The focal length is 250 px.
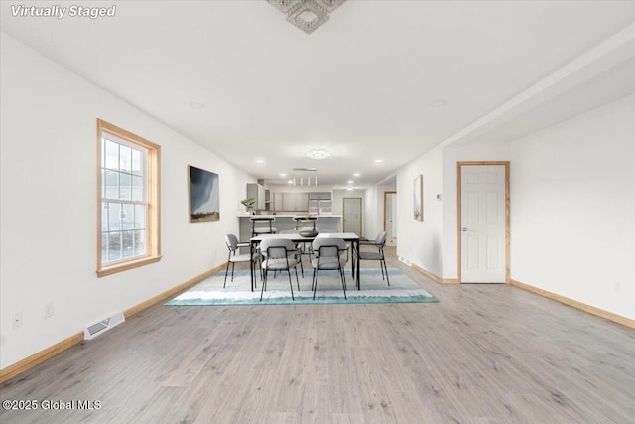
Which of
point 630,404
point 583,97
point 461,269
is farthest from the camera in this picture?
point 461,269

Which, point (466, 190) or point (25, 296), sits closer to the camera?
point (25, 296)

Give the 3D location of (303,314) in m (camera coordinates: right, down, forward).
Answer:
(-0.17, 1.21, 3.01)

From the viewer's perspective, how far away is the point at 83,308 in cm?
238

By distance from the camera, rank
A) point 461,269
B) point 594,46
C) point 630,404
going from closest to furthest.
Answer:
point 630,404
point 594,46
point 461,269

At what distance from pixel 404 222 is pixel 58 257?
6249mm

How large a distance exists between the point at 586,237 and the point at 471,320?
6.02 ft

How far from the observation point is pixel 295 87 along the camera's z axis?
8.13 feet

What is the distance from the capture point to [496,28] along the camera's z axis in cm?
170

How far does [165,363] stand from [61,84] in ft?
8.23

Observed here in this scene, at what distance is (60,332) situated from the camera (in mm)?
2168

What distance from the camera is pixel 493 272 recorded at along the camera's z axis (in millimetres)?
4293

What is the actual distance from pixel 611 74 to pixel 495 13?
1627 millimetres

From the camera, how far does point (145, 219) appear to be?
133 inches

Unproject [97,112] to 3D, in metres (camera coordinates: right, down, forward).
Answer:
(-2.20, -0.99, 2.54)

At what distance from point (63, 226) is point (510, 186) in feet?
19.2

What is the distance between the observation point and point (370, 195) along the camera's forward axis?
10375mm

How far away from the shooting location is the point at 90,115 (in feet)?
8.09

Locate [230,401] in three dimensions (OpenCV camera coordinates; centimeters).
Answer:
(-55, 120, 161)

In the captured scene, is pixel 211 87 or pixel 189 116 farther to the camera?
pixel 189 116

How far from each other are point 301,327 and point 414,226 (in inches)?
158

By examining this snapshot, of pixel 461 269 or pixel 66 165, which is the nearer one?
pixel 66 165

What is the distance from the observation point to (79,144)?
2357 mm
